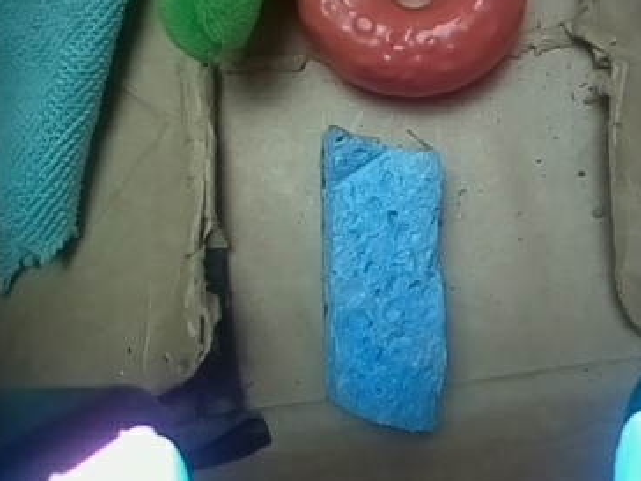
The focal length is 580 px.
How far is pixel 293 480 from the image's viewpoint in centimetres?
14.7

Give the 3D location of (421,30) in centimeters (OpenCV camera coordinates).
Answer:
(2.3, -4.9, 13.3)

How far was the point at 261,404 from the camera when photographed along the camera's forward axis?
15.7 centimetres

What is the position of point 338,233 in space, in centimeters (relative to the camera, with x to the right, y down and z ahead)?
(0.4, -0.2, 13.8)

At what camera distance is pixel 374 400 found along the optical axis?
0.133 meters

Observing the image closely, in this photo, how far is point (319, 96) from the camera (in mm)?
156

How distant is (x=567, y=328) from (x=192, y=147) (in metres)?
0.108

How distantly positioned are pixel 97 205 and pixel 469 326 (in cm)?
10.5

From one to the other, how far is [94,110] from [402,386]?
10.5 centimetres

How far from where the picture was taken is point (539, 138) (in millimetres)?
148

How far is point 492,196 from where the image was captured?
0.489 feet

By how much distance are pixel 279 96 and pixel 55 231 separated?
0.069m

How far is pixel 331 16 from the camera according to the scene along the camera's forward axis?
0.450ft

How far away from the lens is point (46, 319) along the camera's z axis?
167 mm

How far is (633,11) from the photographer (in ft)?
0.463

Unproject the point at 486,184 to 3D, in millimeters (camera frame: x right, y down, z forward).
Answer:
(43, -15, 150)

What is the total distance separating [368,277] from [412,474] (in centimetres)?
5.0

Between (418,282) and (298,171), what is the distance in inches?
1.80
